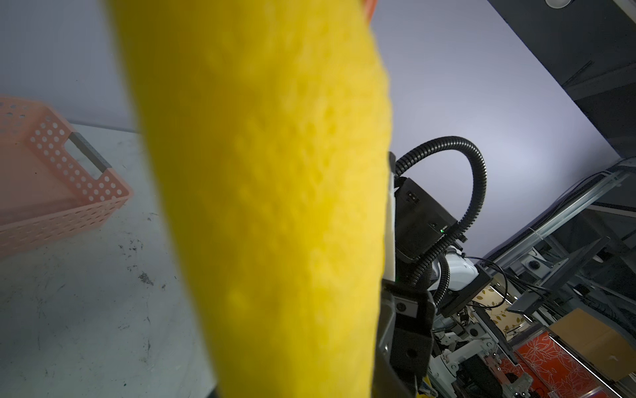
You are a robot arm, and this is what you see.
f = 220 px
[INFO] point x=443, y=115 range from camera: 66.3 centimetres
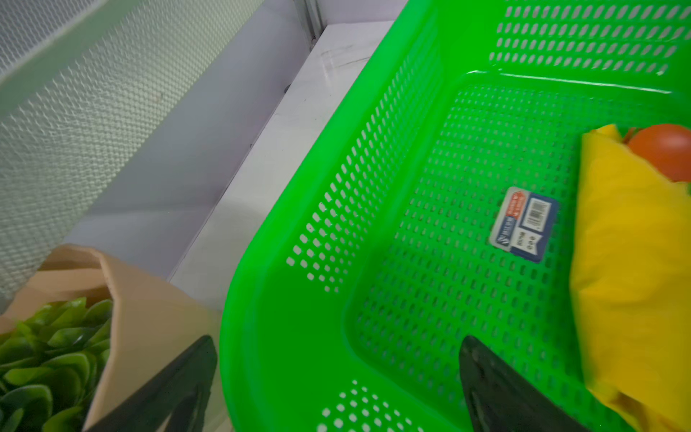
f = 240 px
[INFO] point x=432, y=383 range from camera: 16.2 centimetres
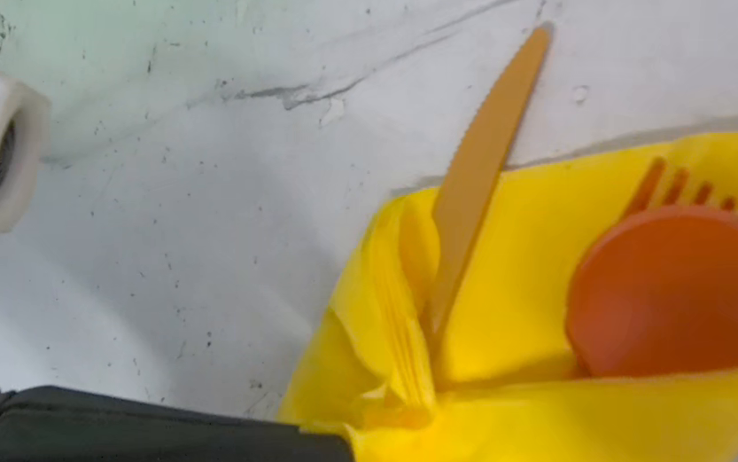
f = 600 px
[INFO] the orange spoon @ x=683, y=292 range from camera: 11.4 centimetres
